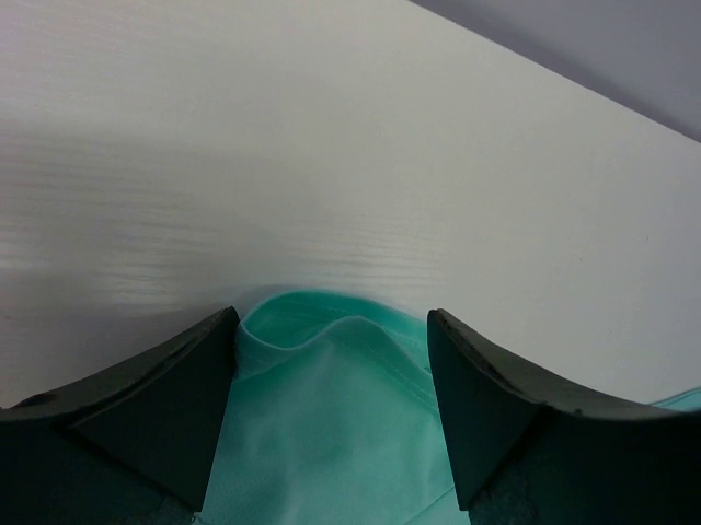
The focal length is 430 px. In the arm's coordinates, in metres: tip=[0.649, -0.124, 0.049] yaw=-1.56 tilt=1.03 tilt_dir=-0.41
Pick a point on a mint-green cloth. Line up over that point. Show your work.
Mint-green cloth: pixel (332, 436)
Going straight down, the gripper lands at: (301, 311)
Gap right in the image ≈ 0.016 m
Gap up in the image ≈ -0.053 m
Image right, in the arm's axes = (cos(yaw), sin(yaw)) = (cos(-1.56), sin(-1.56)) = (0.011, -1.000)
Image up, in the arm's axes = (-sin(yaw), cos(yaw)) = (1.000, 0.011)
Move = gap right · image right + gap up · image up = 0.016 · (0.011, -1.000) + (-0.053) · (1.000, 0.011) = (-0.053, -0.017) m
Target = tip + move = (0.649, -0.124) + (-0.053, -0.017) = (0.596, -0.141) m
Length of the move = √((-0.053)² + (-0.017)²) = 0.056 m
Lined up before moving (within 0.02 m)? 0.056 ≥ 0.02, so no
